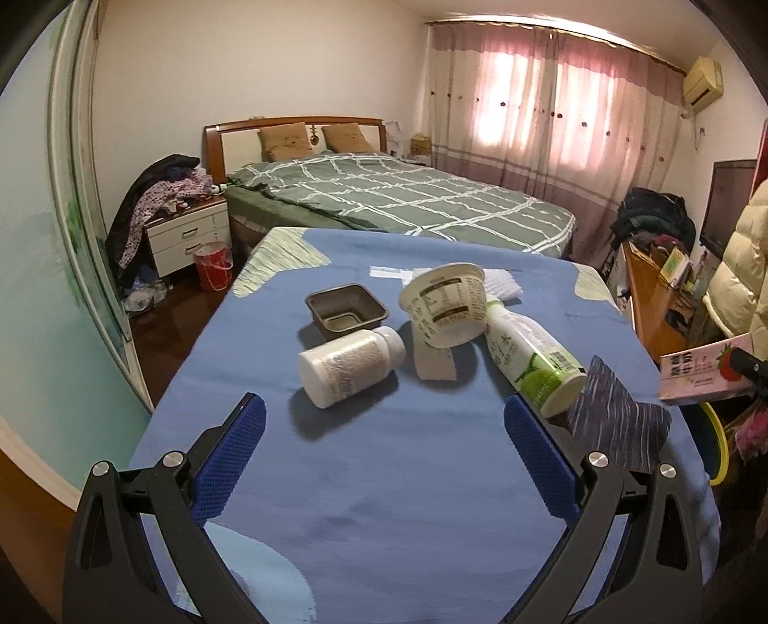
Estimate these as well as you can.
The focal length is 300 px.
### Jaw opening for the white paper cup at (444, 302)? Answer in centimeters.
7.7 cm.

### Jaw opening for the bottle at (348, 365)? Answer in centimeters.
4.4 cm.

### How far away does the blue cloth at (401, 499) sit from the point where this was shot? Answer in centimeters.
17.3 cm.

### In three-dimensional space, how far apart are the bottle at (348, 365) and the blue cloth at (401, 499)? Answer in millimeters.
106 mm.

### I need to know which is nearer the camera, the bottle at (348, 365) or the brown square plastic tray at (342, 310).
The bottle.

